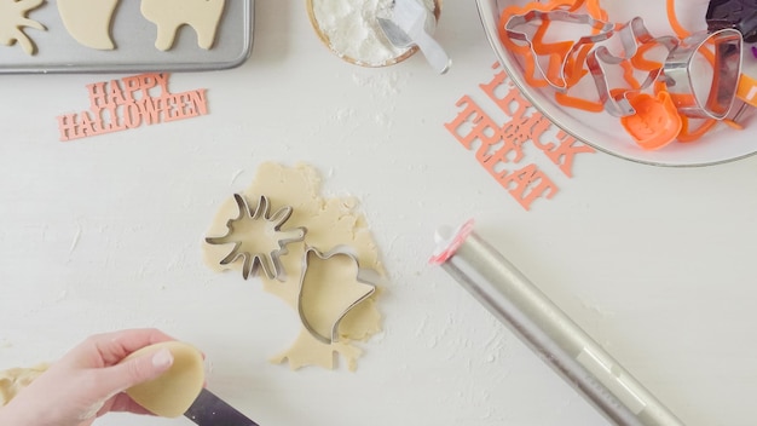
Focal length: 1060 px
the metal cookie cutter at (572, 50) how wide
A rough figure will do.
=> 0.10m
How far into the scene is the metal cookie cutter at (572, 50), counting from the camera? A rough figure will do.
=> 1.03m
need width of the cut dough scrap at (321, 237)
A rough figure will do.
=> 0.17m
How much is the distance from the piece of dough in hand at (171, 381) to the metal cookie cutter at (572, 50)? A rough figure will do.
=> 0.51m
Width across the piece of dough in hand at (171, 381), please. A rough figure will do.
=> 0.08m
